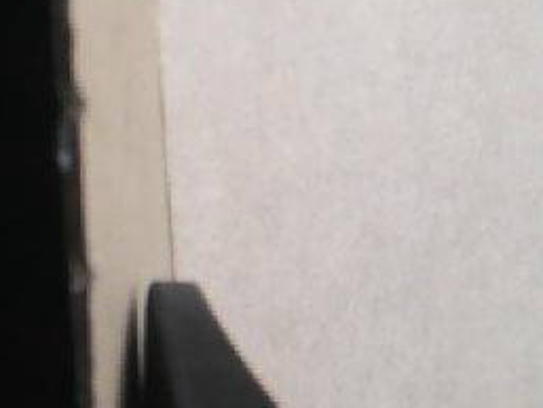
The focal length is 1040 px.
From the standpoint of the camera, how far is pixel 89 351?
7.7 centimetres

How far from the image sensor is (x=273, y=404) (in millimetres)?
94

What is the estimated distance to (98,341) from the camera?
80 millimetres

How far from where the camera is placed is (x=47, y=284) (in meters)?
0.151
